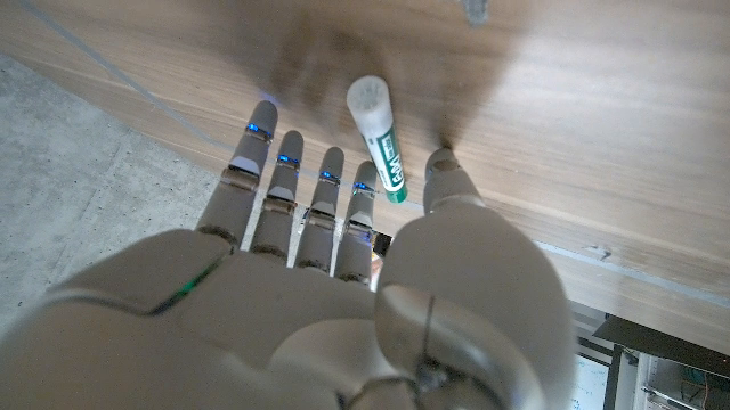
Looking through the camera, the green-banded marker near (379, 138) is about 12.5 cm away.
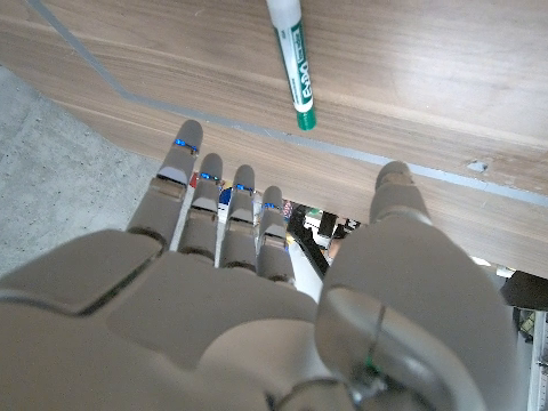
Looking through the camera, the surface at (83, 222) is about 60.9 cm away.
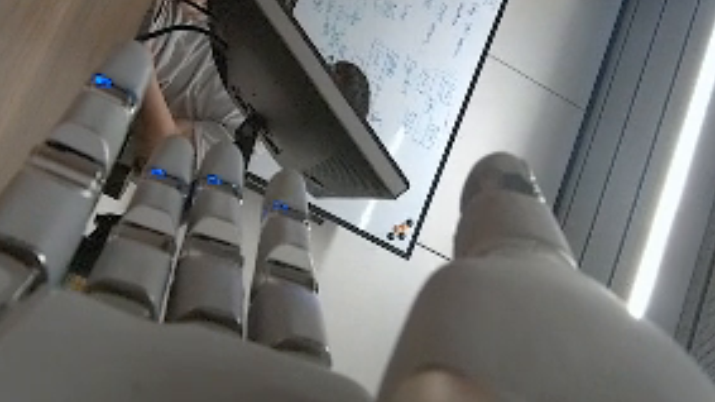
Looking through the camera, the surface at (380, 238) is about 212.7 cm away.
